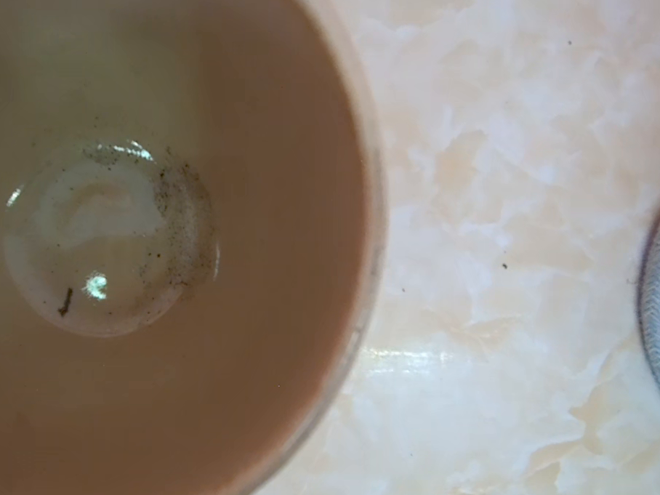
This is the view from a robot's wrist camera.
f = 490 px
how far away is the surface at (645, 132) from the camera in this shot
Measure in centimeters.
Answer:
about 21.1 cm
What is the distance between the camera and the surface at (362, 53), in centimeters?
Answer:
about 17.2 cm
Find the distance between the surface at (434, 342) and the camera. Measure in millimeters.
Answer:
about 177 mm
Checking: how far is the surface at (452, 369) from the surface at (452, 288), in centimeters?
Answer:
about 2.6 cm
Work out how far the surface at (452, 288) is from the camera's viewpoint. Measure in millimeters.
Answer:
about 181 mm
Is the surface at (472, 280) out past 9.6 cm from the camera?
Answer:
yes
